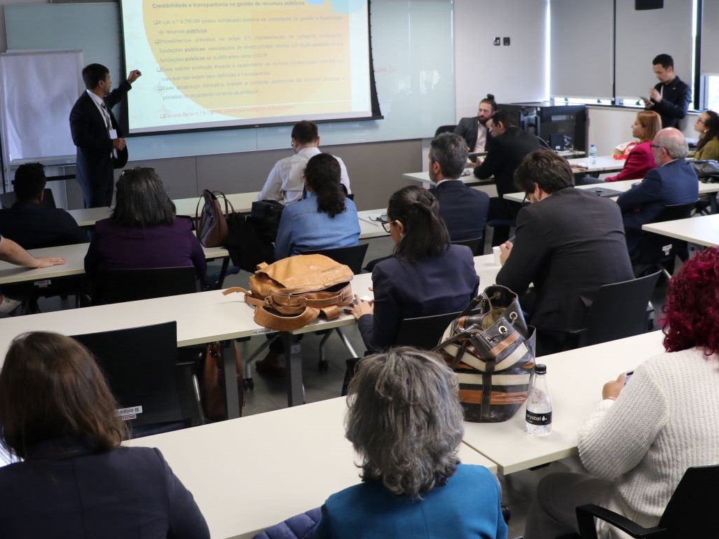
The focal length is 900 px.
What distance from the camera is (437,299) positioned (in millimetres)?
3515

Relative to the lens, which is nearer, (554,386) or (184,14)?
(554,386)

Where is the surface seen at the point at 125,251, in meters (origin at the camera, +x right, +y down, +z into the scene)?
(-1.13, -0.09, 4.35)

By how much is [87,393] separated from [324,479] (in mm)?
808

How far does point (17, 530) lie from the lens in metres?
1.59

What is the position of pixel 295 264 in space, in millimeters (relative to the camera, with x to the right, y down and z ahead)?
(-275, -19, 3860)

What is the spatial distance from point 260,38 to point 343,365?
5702 millimetres

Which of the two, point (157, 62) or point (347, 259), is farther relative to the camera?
point (157, 62)

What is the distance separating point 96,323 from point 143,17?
642 centimetres

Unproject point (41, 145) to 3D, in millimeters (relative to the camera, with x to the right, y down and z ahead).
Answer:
(-3184, -1237, 9055)

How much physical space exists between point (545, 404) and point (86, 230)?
462 cm

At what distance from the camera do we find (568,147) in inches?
366

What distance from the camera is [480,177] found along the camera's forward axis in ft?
24.9

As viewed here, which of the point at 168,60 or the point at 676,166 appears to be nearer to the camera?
the point at 676,166

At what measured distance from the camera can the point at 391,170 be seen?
11.1m

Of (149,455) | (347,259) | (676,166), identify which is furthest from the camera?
(676,166)

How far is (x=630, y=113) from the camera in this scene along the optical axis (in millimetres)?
11178

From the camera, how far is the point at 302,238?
480 centimetres

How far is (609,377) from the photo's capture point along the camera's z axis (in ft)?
9.72

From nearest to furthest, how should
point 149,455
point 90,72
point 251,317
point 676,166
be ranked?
point 149,455 → point 251,317 → point 676,166 → point 90,72

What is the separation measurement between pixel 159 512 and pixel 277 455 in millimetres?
751

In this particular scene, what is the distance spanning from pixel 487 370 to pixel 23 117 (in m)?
7.60

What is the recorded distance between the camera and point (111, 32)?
30.6 ft
